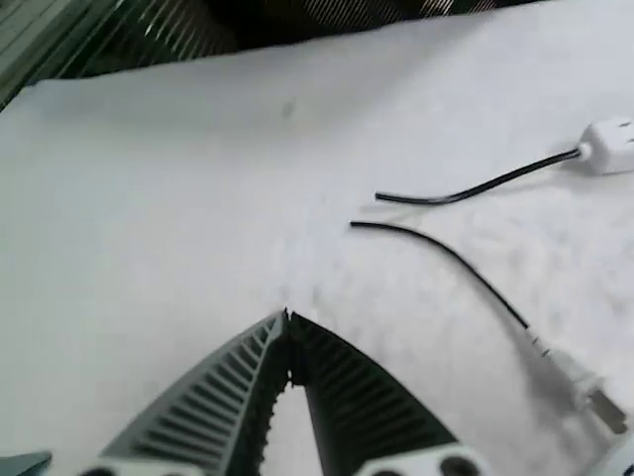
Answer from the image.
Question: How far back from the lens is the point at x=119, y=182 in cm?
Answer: about 39.5 centimetres

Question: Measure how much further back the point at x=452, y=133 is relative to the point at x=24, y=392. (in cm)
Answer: about 4.9 centimetres

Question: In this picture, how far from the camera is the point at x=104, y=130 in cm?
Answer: about 45.9 centimetres

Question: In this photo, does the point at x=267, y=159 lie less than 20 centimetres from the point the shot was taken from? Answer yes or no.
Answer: no

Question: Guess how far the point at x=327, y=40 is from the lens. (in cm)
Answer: about 45.9 centimetres

